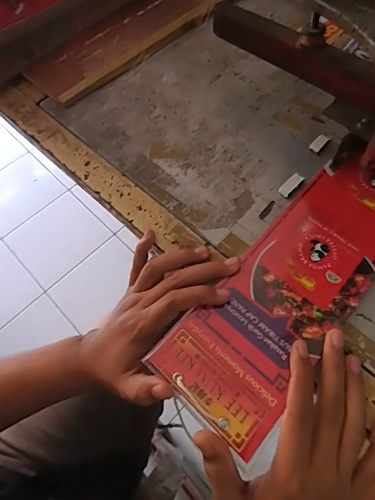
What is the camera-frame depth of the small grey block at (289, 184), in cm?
38.2
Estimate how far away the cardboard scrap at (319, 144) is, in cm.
40.7
